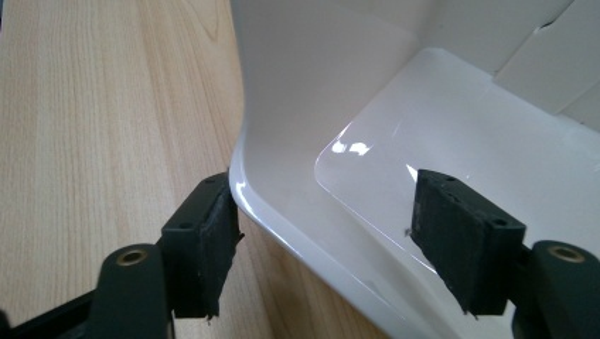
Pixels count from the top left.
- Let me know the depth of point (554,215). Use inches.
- Roughly 5.8in.
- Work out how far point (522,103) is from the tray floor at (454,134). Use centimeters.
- That's roughly 4.7cm.
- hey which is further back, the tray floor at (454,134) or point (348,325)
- The tray floor at (454,134).
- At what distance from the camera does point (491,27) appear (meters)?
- About 0.159m.
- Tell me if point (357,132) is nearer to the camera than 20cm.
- yep
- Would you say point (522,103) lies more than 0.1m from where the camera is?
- yep
